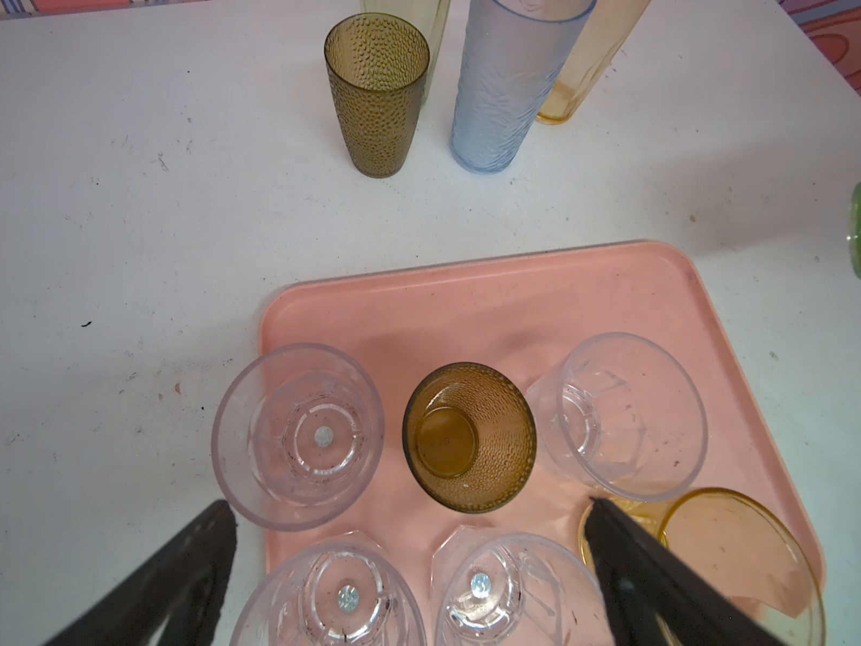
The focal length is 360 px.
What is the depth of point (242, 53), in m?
0.386
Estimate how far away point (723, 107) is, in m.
0.419
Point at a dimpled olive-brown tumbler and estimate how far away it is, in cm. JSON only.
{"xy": [376, 50], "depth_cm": 29.6}
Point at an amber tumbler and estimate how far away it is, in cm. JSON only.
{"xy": [469, 427], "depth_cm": 27.1}
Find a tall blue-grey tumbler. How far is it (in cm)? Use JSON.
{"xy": [520, 36], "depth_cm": 23.3}
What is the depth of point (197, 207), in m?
0.320
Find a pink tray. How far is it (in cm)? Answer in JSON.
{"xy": [505, 313], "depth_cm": 30.8}
